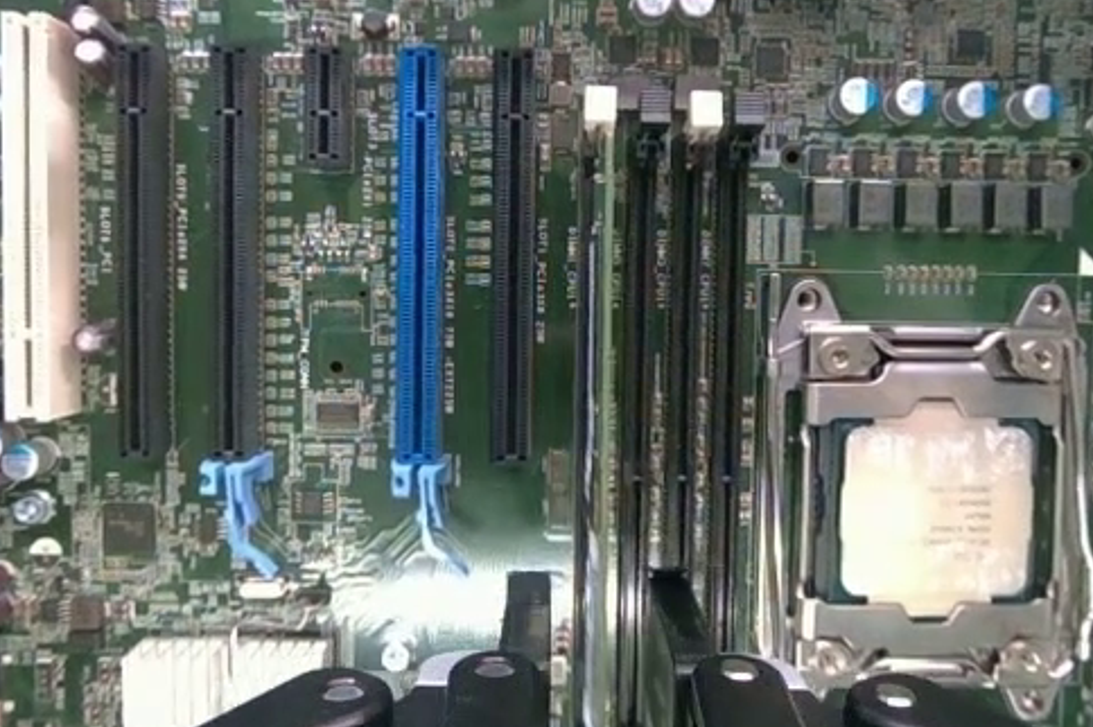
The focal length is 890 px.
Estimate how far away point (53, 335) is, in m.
0.19
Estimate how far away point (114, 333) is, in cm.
19.5
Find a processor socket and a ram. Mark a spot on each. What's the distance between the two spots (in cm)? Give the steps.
Processor socket: at (936, 513), depth: about 20.1 cm
Ram: at (595, 445), depth: about 20.2 cm
Gap across the image: about 7.9 cm
Depth gap = 20.2 - 20.1 = 0.1 cm
Total distance = sqrt(gap across the image^2 + depth gap^2) = sqrt(7.9^2 + 0.1^2) = 7.9 cm
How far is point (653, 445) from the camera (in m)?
0.20
